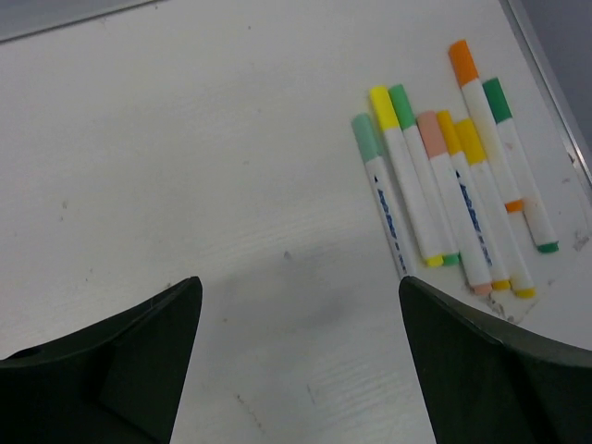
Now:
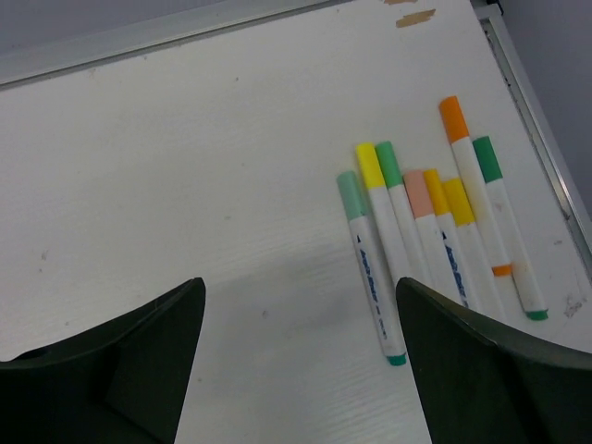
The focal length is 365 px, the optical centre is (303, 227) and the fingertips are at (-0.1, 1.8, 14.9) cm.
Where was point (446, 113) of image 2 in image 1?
[455, 57]
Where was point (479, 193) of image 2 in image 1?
[490, 134]
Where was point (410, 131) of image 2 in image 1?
[421, 76]
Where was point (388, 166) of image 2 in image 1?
[402, 109]
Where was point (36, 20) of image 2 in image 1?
out of view
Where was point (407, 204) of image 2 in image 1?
[421, 145]
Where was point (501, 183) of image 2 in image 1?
[511, 123]
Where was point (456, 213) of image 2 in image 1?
[468, 152]
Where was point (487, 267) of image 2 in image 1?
[500, 203]
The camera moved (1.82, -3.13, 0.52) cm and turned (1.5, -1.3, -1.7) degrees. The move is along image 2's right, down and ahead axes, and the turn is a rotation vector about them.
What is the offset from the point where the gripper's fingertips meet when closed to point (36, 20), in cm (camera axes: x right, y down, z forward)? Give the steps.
Same point in image 1: out of view, so can't triangulate
Depth ≈ 23.9 cm
Right of the camera ≈ -17.7 cm
Down from the camera ≈ -13.7 cm
From the fingertips = (right, down, depth) − fingertips = (-17.7, -13.7, 23.9) − (-0.1, 1.8, 14.9) = (-17.6, -15.5, 9.0) cm
Would closing now pinch that exact spot? no
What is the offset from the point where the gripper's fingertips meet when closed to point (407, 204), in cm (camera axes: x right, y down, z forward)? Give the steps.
Same point in image 1: (421, 145)
Lens distortion: small
Corrected for the turn = (421, 145) rotated by (-1.5, 1.3, 1.7) degrees = (432, 158)
Disparity in y = 158 − 204 = -46 px
Pixels from centre = 158 − 227 = -69 px
Depth = (focal length × move down − pixels from centre × move ahead) / disparity = (365 × (-3.13) − (-69) × 0.52) / (-46) = (-1142.45 − (-35.88)) / (-46) = -1106.57 / (-46) = 24.1 cm
Right of the camera = (x − centre x) × depth / focal length = (407 − 303) × 24.1 / 365 = 6.9 cm
Down from the camera = (y − centre y) × depth / focal length = (204 − 227) × 24.1 / 365 = -1.5 cm
From the fingertips = (right, down, depth) − fingertips = (6.9, -1.5, 24.1) − (-0.1, 1.8, 14.9) = (7.0, -3.3, 9.2) cm
Would closing now pinch that exact spot? no
